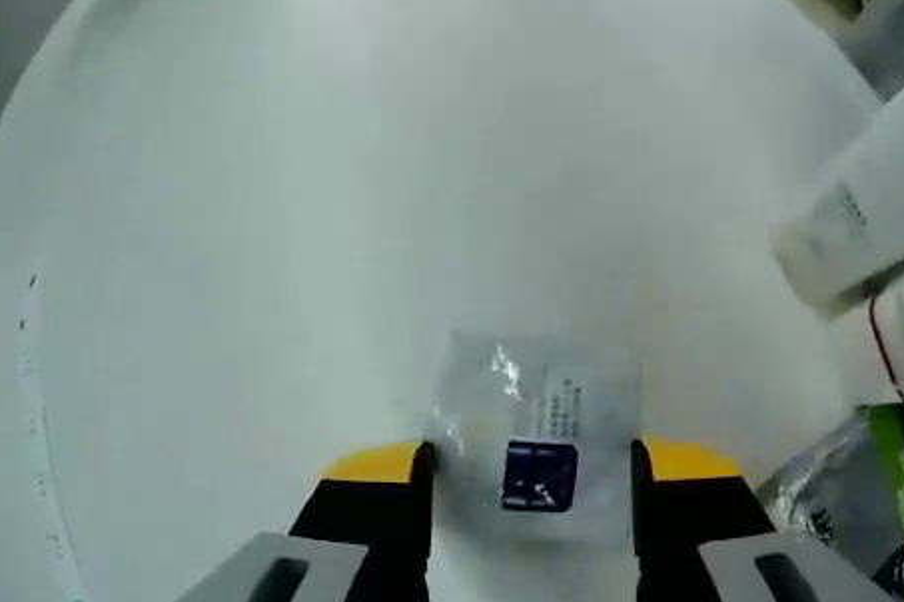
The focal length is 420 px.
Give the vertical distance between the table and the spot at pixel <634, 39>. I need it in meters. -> Its height is 0.000m.
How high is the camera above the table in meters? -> The camera is at 0.135m.
